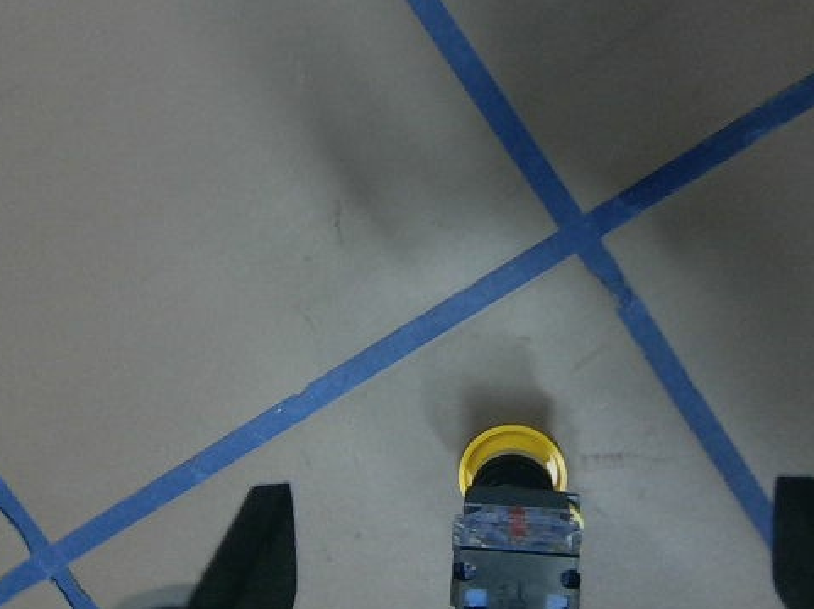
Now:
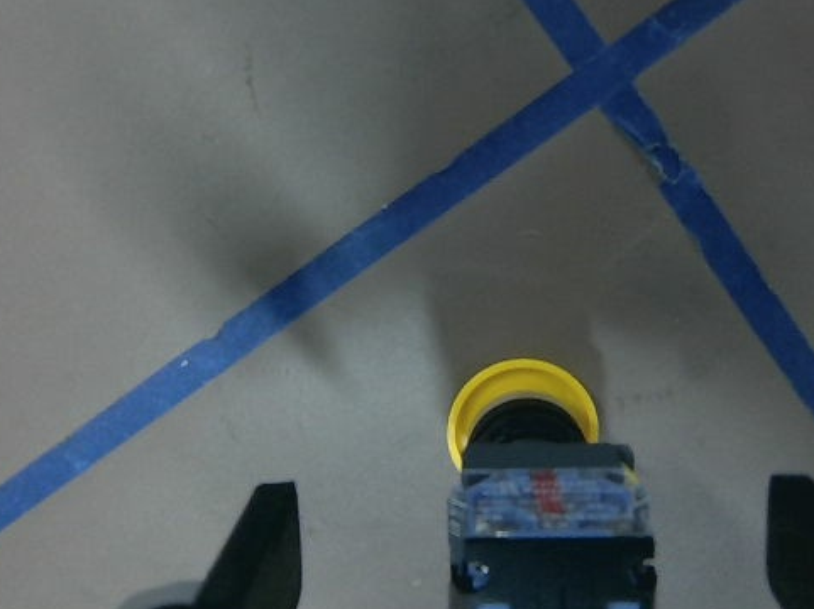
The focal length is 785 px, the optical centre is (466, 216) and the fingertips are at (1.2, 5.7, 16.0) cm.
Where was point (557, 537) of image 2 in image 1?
[519, 550]
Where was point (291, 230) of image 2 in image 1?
[359, 325]
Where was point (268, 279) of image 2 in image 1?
[340, 357]
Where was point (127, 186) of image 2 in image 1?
[248, 288]
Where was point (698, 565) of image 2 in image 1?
[636, 583]
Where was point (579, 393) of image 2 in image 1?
[553, 452]
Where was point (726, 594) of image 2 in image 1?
[658, 606]
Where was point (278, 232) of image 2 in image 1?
[350, 325]
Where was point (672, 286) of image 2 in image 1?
[624, 381]
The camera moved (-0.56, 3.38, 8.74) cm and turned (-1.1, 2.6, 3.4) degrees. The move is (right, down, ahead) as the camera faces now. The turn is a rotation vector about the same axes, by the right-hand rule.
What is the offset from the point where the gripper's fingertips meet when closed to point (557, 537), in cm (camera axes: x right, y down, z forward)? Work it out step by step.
Same point in image 1: (519, 550)
Lens distortion: small
Corrected for the turn = (519, 550) rotated by (1.1, -2.6, -3.4) degrees = (502, 529)
Shift in x = 502 - 557 = -55 px
Pixels from centre = 502 - 466 = 36 px
Depth = (focal length · move right - pixels from centre · move ahead) / shift = (785 · (-0.56) - 36 · 8.74) / (-55) = (-439.6 - 314.64) / (-55) = -754.24 / (-55) = 13.7 cm
Right of the camera = (x - centre x) · depth / focal length = (557 - 466) · 13.7 / 785 = 1.6 cm
Down from the camera = (y - centre y) · depth / focal length = (537 - 216) · 13.7 / 785 = 5.6 cm
Offset = (right, down, depth) - fingertips = (1.6, 5.6, 13.7) - (1.2, 5.7, 16.0) = (0.4, -0.1, -2.3) cm
Between the fingers? yes
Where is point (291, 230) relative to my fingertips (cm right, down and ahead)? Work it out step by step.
Same point in image 1: (359, 325)
Lens distortion: small
Corrected for the turn = (359, 325) rotated by (1.1, -2.6, -3.4) degrees = (329, 318)
Shift in y = 318 - 230 = 88 px
Pixels from centre = 318 - 216 = 102 px
Depth = (focal length · move down - pixels from centre · move ahead) / shift = (785 · 3.38 - 102 · 8.74) / 88 = (2653.3 - 891.48) / 88 = 1761.82 / 88 = 20.0 cm
Right of the camera = (x - centre x) · depth / focal length = (291 - 466) · 20.0 / 785 = -4.5 cm
Down from the camera = (y - centre y) · depth / focal length = (230 - 216) · 20.0 / 785 = 0.4 cm
Offset = (right, down, depth) - fingertips = (-4.5, 0.4, 20.0) - (1.2, 5.7, 16.0) = (-5.7, -5.3, 4.0) cm
Between the fingers? no
